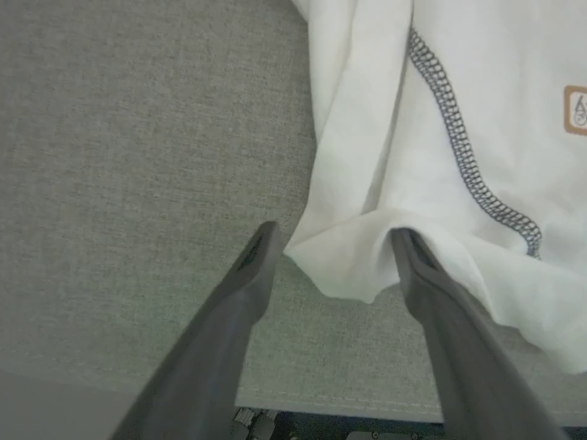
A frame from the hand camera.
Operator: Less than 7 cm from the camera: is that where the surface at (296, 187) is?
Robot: no
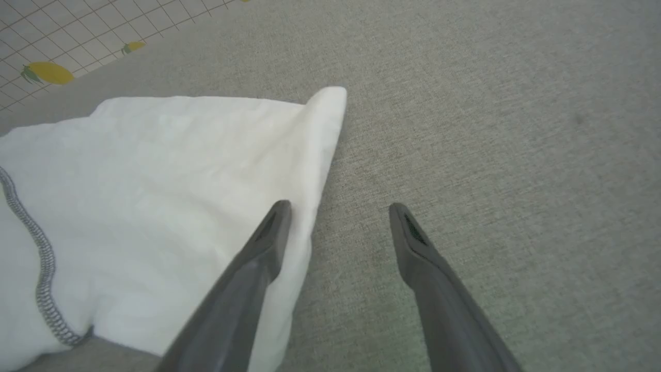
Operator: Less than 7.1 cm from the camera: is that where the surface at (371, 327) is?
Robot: no
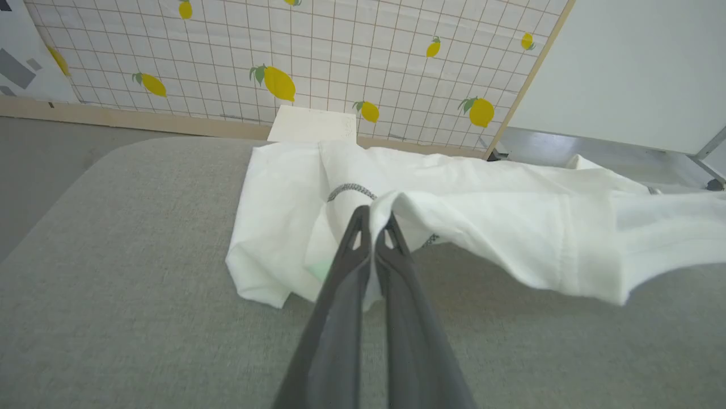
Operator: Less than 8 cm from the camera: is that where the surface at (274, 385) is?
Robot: no
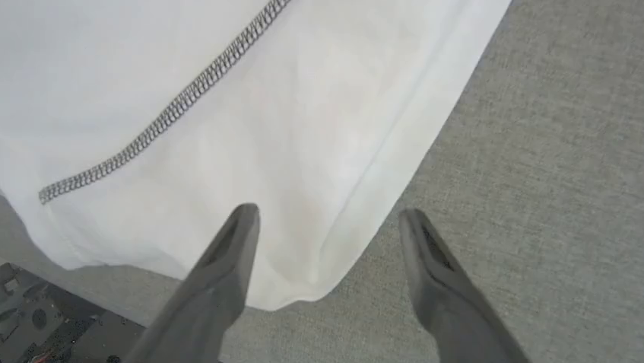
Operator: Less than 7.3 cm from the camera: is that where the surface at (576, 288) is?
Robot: no
